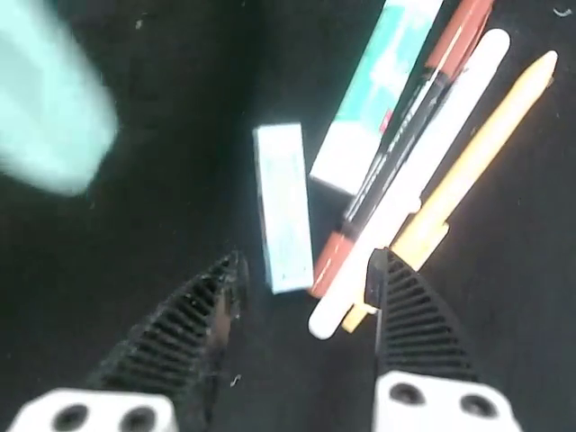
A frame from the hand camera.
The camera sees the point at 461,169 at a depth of 17 cm.
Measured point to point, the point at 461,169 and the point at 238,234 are 10 cm apart.
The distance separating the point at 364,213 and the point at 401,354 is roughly 8 cm.
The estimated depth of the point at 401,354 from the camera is 9 cm.
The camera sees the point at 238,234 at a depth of 16 cm.
